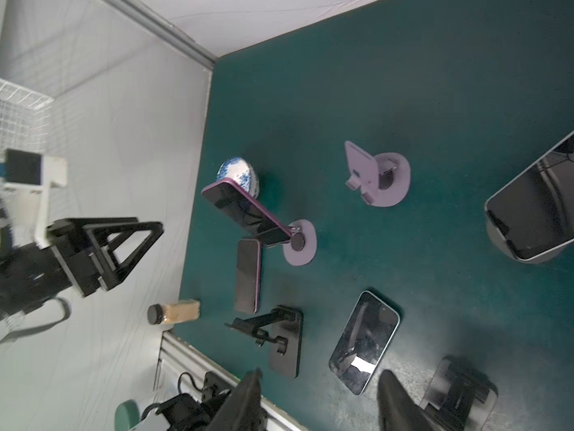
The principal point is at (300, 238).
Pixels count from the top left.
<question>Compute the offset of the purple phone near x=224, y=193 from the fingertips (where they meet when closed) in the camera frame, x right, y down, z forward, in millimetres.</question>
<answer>(-130, -103, 302)</answer>
